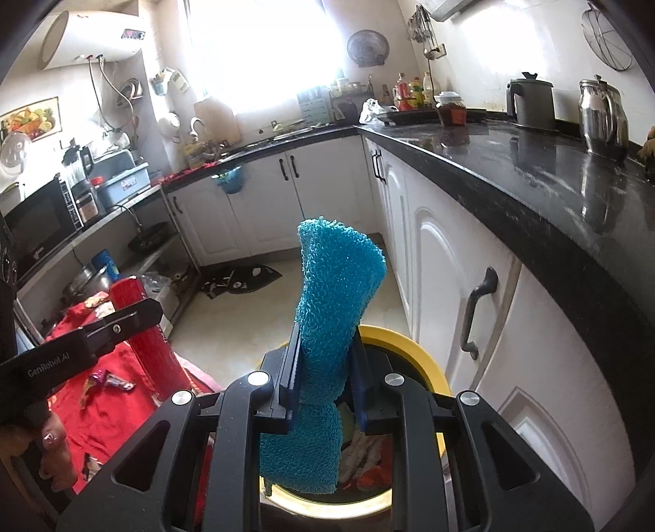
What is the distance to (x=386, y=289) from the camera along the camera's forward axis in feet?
3.860

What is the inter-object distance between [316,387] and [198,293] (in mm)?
1700

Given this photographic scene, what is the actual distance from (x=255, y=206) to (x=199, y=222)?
0.420m

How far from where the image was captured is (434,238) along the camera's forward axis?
0.375 meters

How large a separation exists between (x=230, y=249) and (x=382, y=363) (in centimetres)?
163.7

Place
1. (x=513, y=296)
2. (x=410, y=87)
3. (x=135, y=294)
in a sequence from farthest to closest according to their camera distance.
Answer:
(x=410, y=87) → (x=513, y=296) → (x=135, y=294)

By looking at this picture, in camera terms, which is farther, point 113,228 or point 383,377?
point 113,228

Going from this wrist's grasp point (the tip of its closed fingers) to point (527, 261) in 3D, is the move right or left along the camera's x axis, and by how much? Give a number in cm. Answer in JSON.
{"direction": "right", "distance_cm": 10.2}

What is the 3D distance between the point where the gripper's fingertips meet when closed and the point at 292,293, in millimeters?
1227

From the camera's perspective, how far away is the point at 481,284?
0.202 metres

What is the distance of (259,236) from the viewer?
1522 mm

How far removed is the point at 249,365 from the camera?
3.254 ft

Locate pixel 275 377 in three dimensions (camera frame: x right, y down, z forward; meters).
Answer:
(-0.018, 0.039, 0.083)

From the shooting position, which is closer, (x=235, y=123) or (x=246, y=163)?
(x=246, y=163)

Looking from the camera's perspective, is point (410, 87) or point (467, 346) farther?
point (410, 87)

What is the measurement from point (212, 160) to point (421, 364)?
6.083 feet

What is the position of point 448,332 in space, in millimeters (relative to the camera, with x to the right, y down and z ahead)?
(197, 103, 362)

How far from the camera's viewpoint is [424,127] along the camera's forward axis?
0.506 metres

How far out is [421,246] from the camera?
19.08 inches

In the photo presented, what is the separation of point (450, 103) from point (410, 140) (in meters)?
0.362

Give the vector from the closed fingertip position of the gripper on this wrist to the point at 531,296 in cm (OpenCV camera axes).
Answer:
(14.2, -1.8, 0.2)

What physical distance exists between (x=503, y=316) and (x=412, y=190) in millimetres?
337

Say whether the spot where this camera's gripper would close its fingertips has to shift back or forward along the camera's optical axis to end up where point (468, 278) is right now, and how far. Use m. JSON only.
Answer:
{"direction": "forward", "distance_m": 0.125}

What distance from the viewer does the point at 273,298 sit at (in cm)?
134.1

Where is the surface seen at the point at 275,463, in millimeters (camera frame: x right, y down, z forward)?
(-25, 99, 98)

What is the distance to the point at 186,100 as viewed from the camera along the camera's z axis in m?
1.452

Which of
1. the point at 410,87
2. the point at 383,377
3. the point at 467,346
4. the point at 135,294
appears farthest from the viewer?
the point at 410,87
